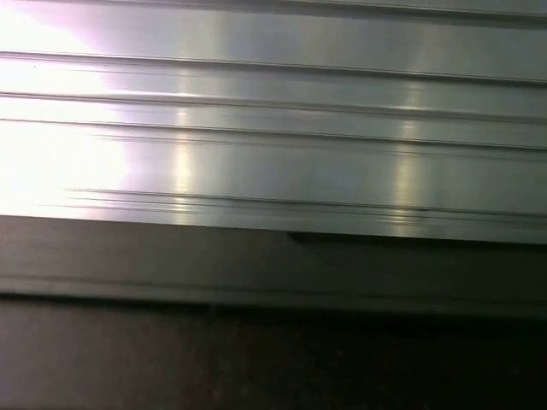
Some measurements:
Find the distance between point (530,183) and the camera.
22.6 cm

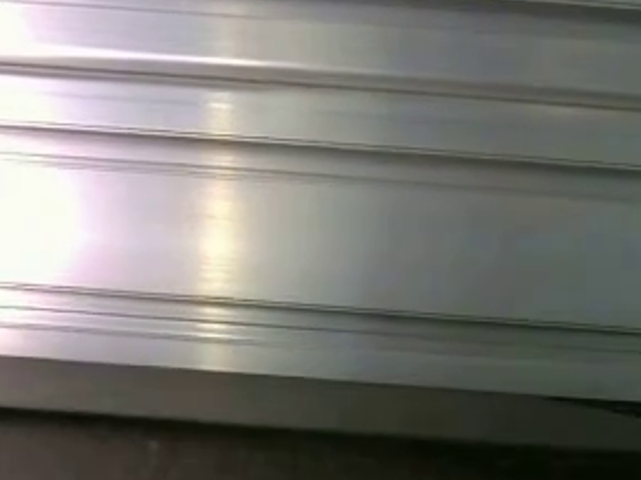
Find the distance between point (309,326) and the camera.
22.3 cm

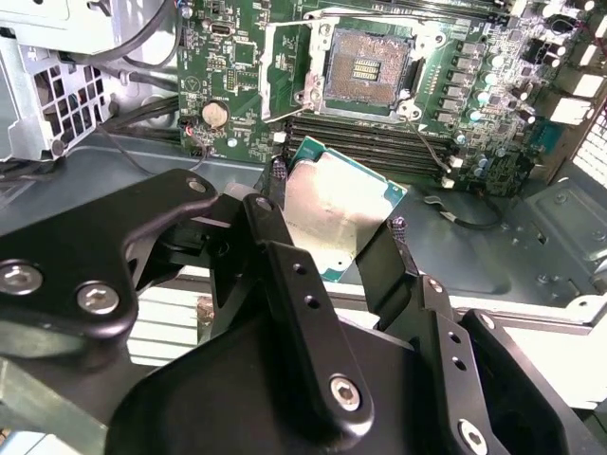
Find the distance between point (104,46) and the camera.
20.3 cm

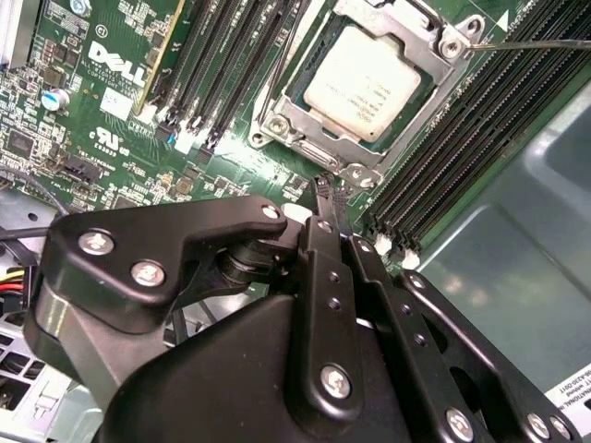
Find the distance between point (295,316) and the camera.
8.3 cm

